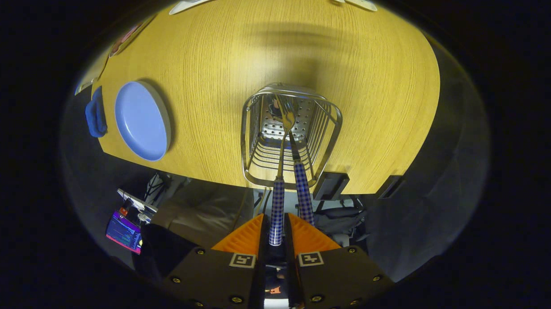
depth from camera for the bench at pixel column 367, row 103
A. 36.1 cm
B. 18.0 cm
B
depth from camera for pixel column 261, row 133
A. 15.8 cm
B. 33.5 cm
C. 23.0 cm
C
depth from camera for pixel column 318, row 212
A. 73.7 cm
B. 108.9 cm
A
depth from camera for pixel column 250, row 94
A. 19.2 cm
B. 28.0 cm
A
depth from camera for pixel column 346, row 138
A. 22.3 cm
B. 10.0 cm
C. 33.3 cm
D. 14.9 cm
A
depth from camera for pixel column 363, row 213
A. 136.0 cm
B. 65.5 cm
B
